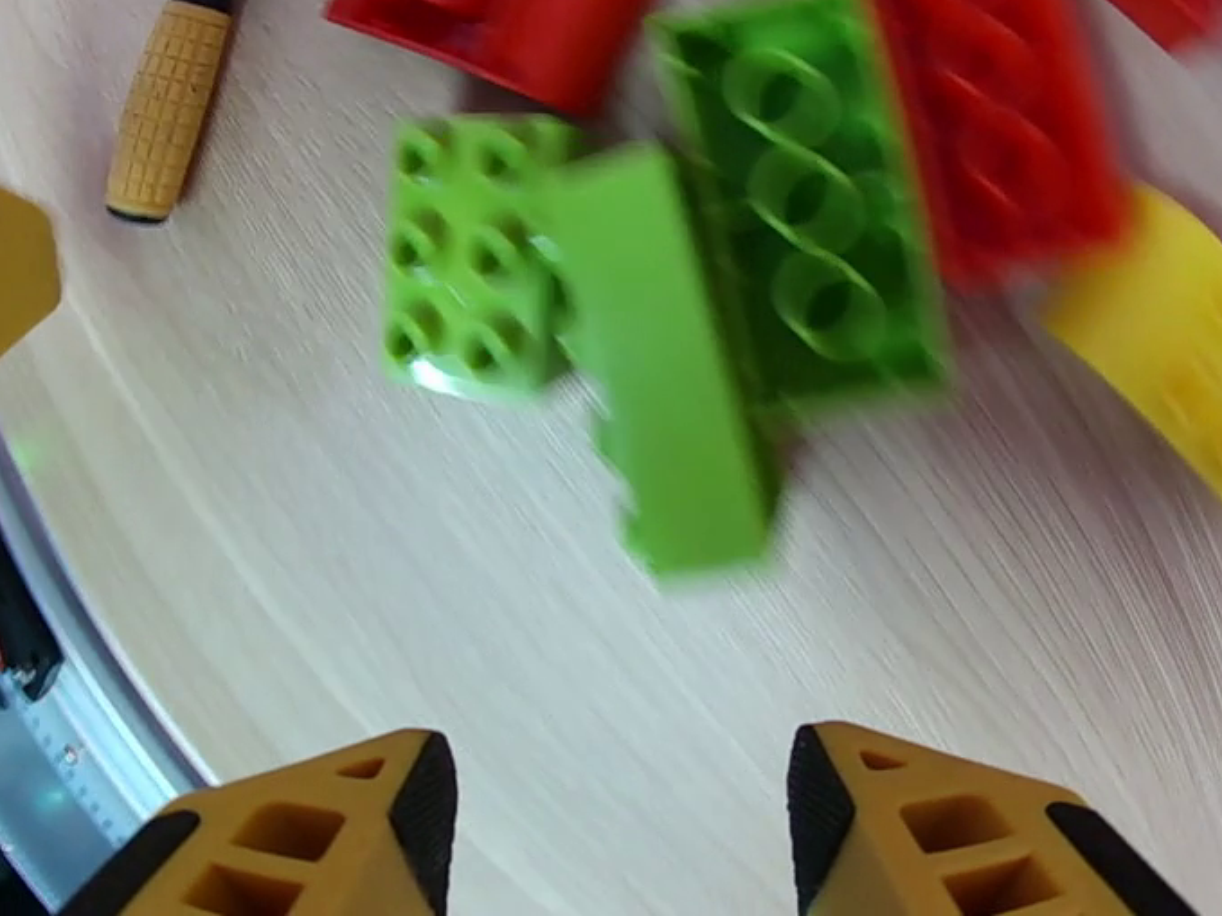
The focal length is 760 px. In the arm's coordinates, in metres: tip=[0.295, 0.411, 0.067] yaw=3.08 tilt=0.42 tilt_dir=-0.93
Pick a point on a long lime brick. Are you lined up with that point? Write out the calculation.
Long lime brick: at (668, 362)
Where the gripper would land: (704, 589)
Error right in the picture ~ -0.001 m
Error up in the picture ~ 0.049 m
Picture right, in the arm's axes = (cos(yaw), sin(yaw)) = (cos(3.08), sin(3.08)) = (-0.998, 0.062)
Picture up, in the arm's axes = (-sin(yaw), cos(yaw)) = (-0.062, -0.998)
Move = error right * picture right + error up * picture up = -0.001 * (-0.998, 0.062) + 0.049 * (-0.062, -0.998) = (-0.002, -0.049) m
Target = tip + move = (0.295, 0.411) + (-0.002, -0.049) = (0.293, 0.362) m
Length of the move = sqrt((-0.002)**2 + (-0.049)**2) = 0.049 m
Lined up (within 0.02 m)? 0.049 >= 0.02, so no
